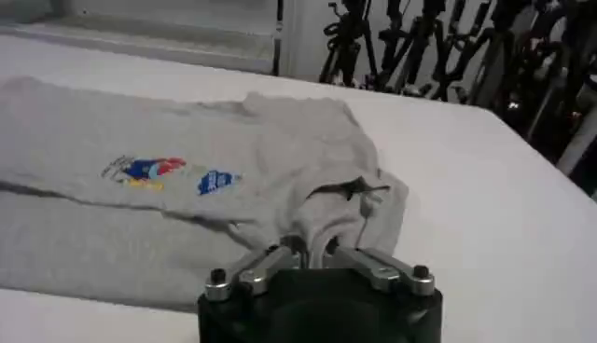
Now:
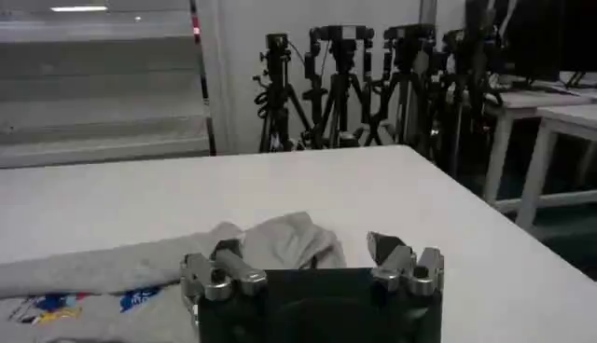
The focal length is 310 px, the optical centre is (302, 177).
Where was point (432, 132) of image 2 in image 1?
[511, 105]
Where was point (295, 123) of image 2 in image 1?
[362, 63]
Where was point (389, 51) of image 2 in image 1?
[487, 2]
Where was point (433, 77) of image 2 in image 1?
[534, 41]
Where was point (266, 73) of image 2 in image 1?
[343, 2]
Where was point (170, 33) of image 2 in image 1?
out of view
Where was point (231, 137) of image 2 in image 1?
[291, 63]
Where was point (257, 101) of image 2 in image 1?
[327, 31]
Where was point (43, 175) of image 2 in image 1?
[114, 60]
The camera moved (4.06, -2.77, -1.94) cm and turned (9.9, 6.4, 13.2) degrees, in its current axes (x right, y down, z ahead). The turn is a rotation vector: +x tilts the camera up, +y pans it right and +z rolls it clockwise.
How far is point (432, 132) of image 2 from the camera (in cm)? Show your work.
In image 1: (511, 105)
Lens distortion: small
With the camera's turn undone = (511, 105) rotated by (-9.9, -6.4, -13.2) degrees = (445, 125)
Parallax in x = 445 − 432 = 13 px
Pixels from centre = 445 − 302 = 143 px
Depth = (focal length × move right − pixels from centre × move ahead) ÷ parallax = (310 × 4.06 − 143 × (-1.94)) ÷ 13 = (1258.6 − (-277.42)) ÷ 13 = 1536.02 ÷ 13 = 118.2 cm
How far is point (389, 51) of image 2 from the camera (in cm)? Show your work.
In image 1: (487, 2)
Lens distortion: small
With the camera's turn undone = (487, 2) rotated by (-9.9, -6.4, -13.2) degrees = (398, 45)
Parallax in x = 398 − 389 = 9 px, too small to triangulate
Depth by eye ≈ 139.7 cm
